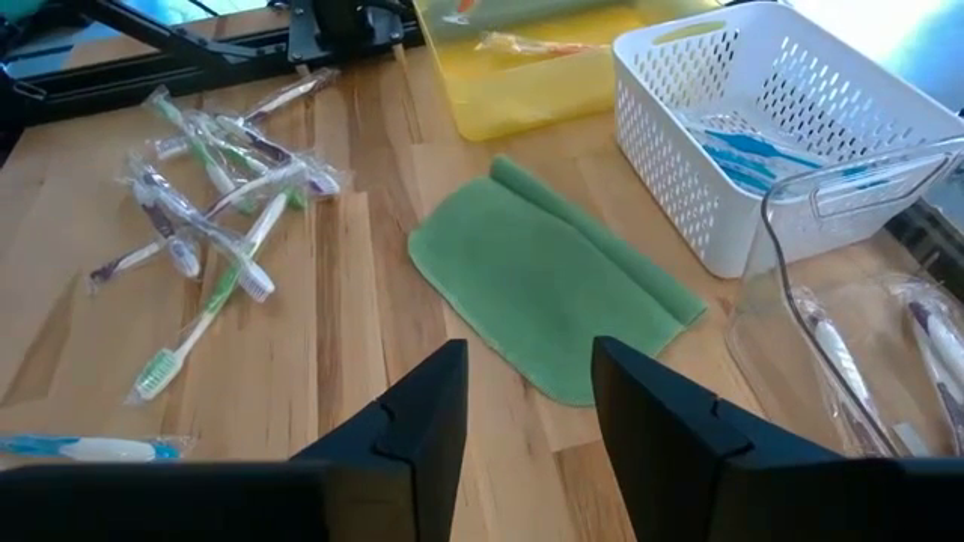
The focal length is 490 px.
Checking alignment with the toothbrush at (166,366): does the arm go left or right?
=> left
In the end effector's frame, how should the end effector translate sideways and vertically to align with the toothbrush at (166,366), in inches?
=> left by 8.9 in; down by 4.6 in
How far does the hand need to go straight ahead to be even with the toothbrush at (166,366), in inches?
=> 7.1 in
